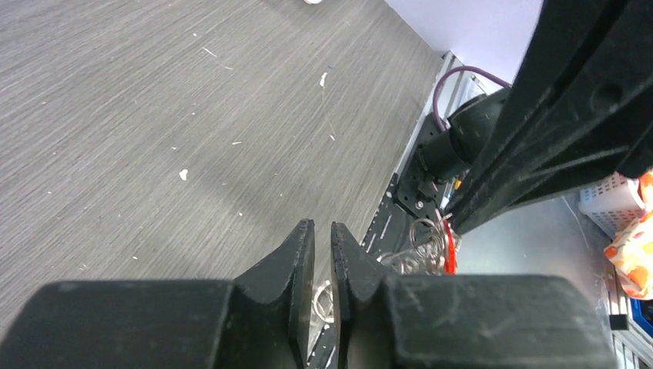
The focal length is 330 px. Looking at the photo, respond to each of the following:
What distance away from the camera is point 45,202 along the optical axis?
24.4 centimetres

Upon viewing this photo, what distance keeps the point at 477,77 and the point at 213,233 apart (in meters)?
0.617

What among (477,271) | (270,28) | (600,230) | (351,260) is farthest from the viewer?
(600,230)

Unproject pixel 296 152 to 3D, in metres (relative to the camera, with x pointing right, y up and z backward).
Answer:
(-0.034, 0.039, -0.379)

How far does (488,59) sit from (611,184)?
345 mm

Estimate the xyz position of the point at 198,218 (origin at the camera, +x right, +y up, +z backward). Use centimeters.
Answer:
(-11.4, -2.9, -29.7)

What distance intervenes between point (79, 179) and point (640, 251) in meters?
0.839

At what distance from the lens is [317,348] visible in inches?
12.16

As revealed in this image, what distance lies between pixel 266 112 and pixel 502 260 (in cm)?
40.7

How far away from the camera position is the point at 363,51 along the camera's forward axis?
0.518 meters

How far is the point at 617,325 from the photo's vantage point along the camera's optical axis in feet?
1.920

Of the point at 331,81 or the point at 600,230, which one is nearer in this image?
the point at 331,81

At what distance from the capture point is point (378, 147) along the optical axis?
45.5 cm

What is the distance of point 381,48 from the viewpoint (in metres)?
0.548

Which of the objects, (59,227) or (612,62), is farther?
(59,227)

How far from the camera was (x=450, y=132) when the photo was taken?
430 millimetres

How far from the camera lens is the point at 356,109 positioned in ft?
1.507
